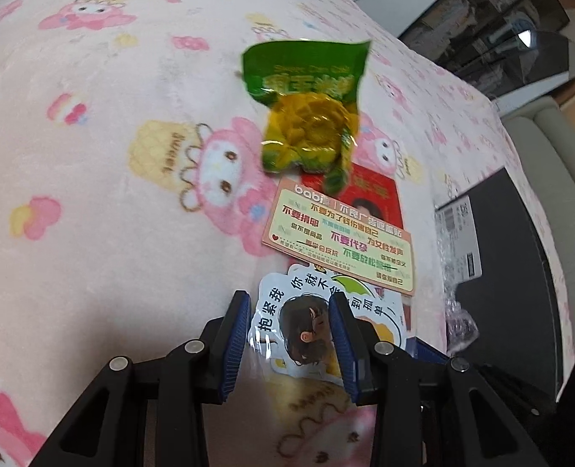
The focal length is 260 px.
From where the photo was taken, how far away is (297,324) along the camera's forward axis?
0.391 ft

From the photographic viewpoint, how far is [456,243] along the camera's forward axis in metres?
0.23

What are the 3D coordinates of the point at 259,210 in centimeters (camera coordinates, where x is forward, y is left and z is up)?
(13.6, 1.5, 1.2)

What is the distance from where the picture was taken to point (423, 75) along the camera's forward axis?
0.68m

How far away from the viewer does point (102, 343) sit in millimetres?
71

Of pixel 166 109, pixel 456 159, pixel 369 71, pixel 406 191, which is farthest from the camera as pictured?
pixel 456 159

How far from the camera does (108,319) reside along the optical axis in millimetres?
76

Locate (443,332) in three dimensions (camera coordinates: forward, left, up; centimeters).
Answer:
(18.0, -13.2, -8.4)

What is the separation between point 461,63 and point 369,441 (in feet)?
7.16

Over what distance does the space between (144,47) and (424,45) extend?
197.7cm

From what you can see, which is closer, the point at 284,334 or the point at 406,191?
the point at 284,334

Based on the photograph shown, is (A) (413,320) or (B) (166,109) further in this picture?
(A) (413,320)

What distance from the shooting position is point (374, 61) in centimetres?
38.3

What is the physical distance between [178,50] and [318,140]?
0.13 meters

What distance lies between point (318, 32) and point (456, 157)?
351 millimetres

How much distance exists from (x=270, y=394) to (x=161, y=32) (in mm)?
248

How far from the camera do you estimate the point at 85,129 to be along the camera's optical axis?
0.299 ft

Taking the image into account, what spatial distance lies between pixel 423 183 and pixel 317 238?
0.18m

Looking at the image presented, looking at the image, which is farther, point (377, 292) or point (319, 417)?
point (377, 292)

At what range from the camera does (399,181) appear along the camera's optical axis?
22.5cm

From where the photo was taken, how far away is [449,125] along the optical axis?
51.6cm

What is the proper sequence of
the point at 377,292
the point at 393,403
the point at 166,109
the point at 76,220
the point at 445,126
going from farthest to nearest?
1. the point at 445,126
2. the point at 377,292
3. the point at 166,109
4. the point at 76,220
5. the point at 393,403

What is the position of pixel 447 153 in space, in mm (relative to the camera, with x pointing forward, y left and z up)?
(398, -297, 149)
